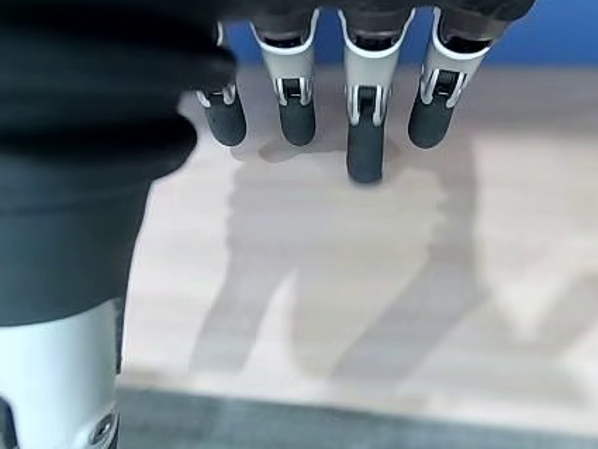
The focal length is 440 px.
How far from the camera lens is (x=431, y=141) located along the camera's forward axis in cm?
16.7

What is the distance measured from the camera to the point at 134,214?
0.066 meters

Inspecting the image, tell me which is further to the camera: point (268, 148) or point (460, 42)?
point (268, 148)

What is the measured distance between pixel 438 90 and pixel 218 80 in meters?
0.101

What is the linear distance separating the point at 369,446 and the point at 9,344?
0.111 m

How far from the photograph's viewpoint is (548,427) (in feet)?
0.445

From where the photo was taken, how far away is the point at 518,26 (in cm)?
18.3

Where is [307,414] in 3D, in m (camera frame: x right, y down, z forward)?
(0.003, 0.063, 0.143)

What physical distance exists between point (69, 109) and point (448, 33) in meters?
0.109

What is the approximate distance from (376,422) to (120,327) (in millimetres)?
92

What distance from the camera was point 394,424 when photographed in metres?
0.140

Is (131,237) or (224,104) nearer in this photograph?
(131,237)

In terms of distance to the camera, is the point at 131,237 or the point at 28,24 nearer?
the point at 28,24

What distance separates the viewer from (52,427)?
0.076 metres

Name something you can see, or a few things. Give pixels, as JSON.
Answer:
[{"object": "pale wood shelf", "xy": [472, 247]}]

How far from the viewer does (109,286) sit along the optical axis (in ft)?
0.232

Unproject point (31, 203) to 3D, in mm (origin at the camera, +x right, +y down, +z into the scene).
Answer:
(-31, -2, 51)

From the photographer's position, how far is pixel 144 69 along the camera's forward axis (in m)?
0.050
